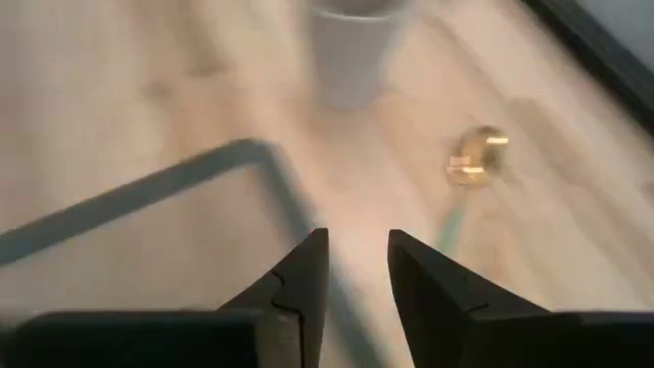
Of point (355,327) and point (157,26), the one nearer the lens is point (355,327).
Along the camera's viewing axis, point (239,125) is 29 cm out.
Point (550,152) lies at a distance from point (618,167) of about 6 cm.
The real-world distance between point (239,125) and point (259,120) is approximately 2 cm.
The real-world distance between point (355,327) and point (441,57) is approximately 26 cm.
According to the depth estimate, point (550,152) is 29 cm from the camera.
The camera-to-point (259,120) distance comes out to 29 cm.
